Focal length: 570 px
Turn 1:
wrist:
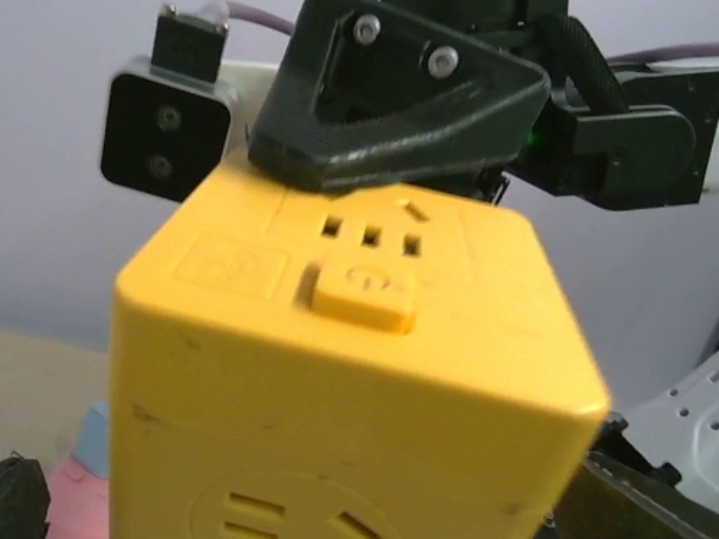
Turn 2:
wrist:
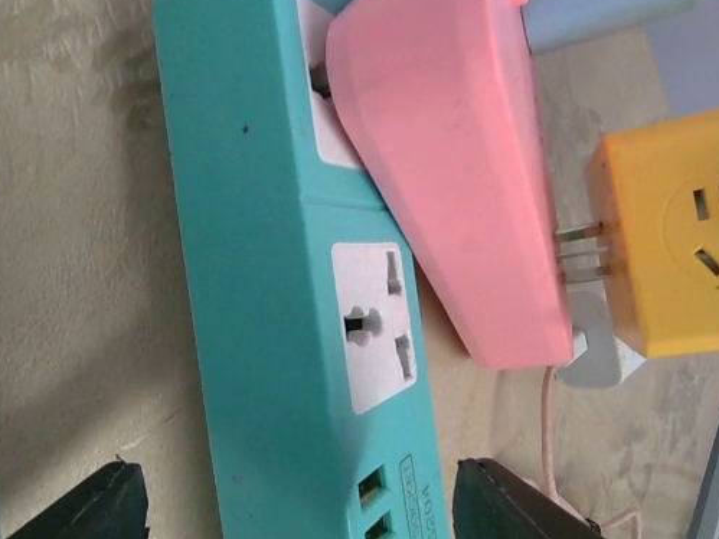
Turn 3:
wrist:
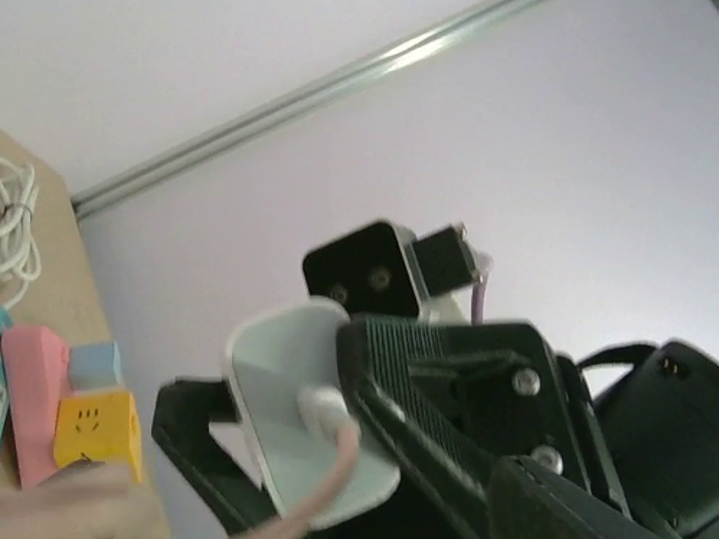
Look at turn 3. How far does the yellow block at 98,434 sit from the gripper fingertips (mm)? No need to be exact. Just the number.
390
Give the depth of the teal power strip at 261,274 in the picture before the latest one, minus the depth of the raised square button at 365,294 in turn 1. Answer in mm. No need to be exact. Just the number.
41
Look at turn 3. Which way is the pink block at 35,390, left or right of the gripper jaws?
left
